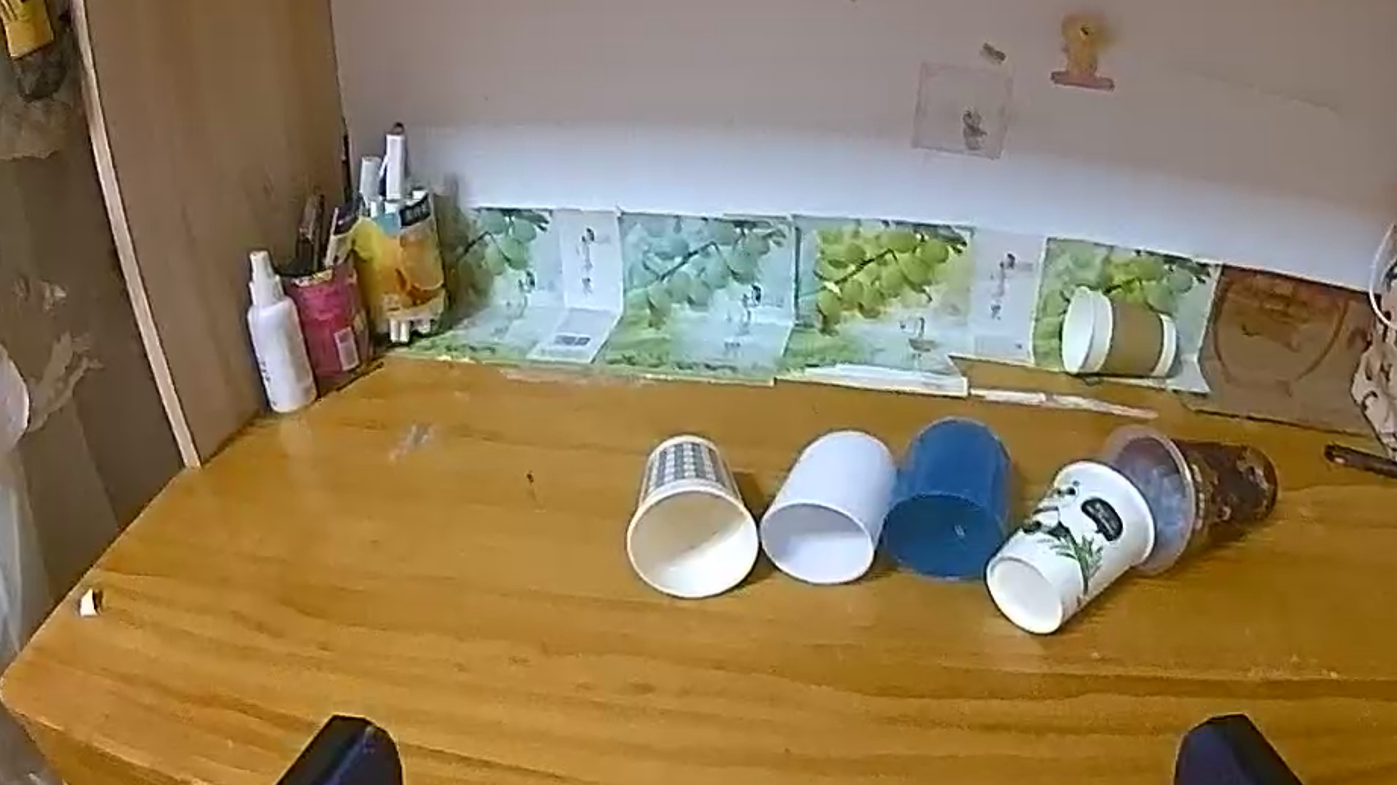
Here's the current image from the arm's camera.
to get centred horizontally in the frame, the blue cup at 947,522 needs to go left.
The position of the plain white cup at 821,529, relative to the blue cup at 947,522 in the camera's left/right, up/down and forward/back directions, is 7 cm left, 0 cm down and 0 cm forward.
